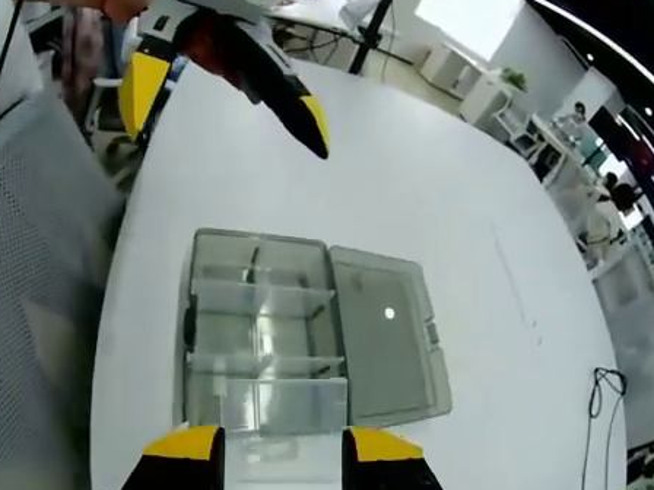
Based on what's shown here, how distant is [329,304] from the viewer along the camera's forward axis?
258 mm

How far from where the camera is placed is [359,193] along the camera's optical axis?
1.386 ft

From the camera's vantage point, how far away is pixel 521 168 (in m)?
0.939

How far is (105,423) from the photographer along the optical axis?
0.158 m

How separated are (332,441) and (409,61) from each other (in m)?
5.468

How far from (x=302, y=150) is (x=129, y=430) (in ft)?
1.315

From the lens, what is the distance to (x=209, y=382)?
0.690 feet

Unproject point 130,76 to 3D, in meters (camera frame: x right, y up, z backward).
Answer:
(-0.090, 0.088, -0.112)

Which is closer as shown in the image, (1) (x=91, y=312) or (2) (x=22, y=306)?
(2) (x=22, y=306)

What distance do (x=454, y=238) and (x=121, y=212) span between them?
45.4 centimetres

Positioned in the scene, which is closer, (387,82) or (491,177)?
(491,177)

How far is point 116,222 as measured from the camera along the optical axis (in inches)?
10.56

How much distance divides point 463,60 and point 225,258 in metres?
5.018

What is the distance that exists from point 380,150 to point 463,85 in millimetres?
4739

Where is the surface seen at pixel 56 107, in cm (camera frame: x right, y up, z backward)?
(-21.1, 12.8, -16.2)

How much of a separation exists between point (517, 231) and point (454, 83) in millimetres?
4668

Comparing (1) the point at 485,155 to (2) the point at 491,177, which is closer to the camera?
(2) the point at 491,177

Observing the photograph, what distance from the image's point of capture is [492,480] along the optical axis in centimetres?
24.5

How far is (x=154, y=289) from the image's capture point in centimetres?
23.8

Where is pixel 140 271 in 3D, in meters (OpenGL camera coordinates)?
(-0.167, -0.020, -0.242)

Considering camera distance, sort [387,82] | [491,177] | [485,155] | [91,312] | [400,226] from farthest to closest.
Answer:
[387,82] → [485,155] → [491,177] → [400,226] → [91,312]

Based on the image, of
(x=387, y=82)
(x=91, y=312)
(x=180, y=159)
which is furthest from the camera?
(x=387, y=82)

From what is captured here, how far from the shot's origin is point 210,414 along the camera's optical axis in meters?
0.194
